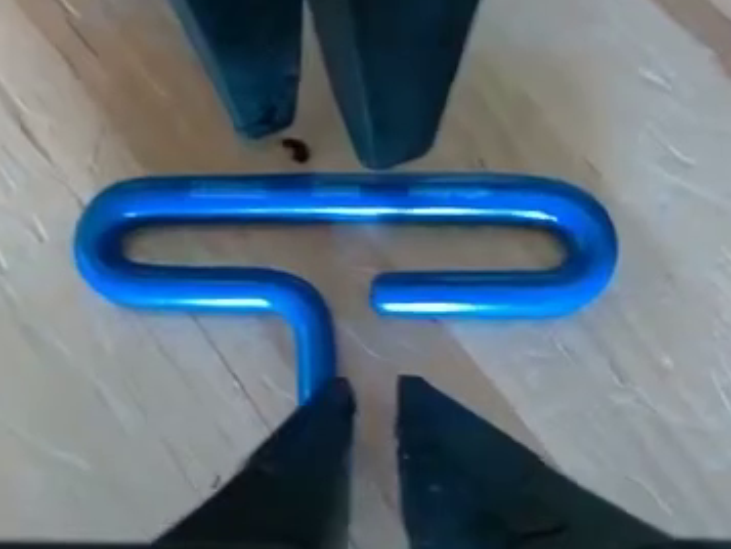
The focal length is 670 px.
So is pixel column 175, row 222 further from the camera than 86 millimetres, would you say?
Yes

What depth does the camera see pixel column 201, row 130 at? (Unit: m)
0.142 metres

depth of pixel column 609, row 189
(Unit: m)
0.135 metres

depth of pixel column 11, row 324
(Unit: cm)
13.2 centimetres

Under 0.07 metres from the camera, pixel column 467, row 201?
No

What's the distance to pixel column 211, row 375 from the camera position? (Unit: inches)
5.0 inches

